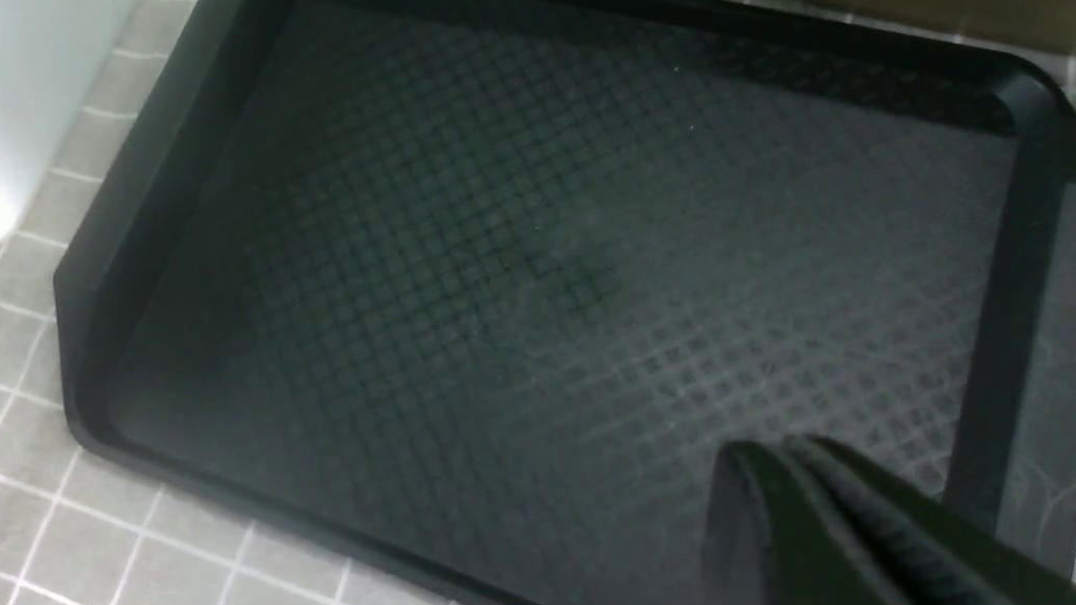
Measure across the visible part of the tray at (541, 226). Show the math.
Real span: about 41.6 cm
Edge pixels: (88, 214), (1024, 385)
Span in pixels = sqrt((1024 - 88)^2 + (385 - 214)^2) = 951 px
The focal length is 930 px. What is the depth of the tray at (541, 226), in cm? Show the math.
Distance from the camera = focal length * real span / span in pixels = 930 * 41.6 / 951 = 40.7 cm
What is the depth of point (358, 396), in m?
0.429
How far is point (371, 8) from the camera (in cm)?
50.9
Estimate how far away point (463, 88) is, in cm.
47.9
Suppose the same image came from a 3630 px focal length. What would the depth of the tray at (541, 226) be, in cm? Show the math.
Distance from the camera = focal length * real span / span in pixels = 3630 * 41.6 / 951 = 158.8 cm
